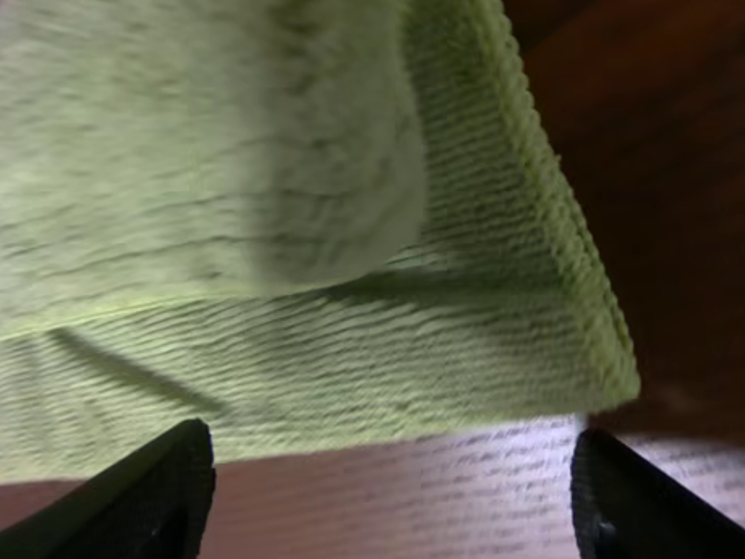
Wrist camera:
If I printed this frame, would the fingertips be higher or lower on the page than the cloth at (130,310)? lower
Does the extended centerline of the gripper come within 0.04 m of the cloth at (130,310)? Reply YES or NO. NO
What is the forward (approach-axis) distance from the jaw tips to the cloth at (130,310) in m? around 0.043 m
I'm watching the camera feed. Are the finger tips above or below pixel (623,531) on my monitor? above
